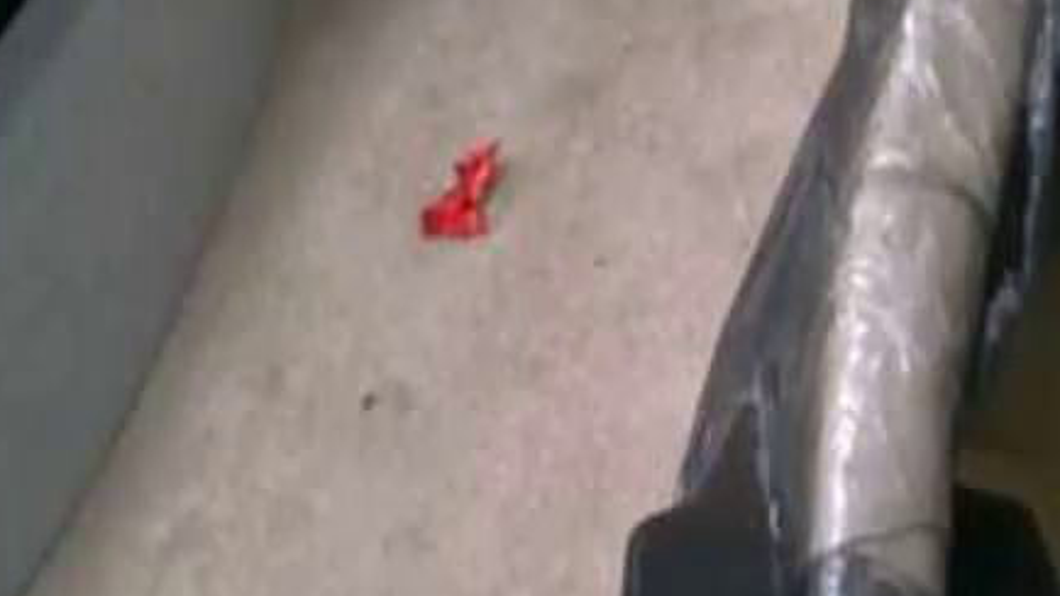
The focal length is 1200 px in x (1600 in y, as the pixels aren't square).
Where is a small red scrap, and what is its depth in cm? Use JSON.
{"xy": [455, 218], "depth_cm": 84.0}
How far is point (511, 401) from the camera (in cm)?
73.5
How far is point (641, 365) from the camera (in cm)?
73.9
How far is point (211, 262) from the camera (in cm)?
83.9
